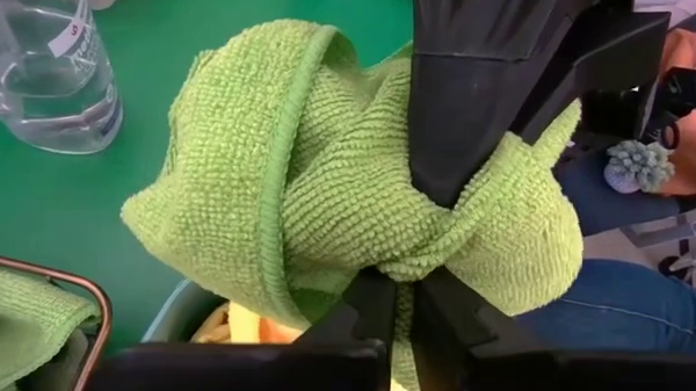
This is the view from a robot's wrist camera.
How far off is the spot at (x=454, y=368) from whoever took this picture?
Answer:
0.059 metres
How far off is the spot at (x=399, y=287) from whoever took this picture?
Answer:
0.088 metres
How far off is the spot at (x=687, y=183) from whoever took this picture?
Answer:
0.909 metres
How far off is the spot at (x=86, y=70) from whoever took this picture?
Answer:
0.262 metres
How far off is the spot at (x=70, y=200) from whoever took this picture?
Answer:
0.309 metres
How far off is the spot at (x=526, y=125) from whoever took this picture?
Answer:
0.092 metres
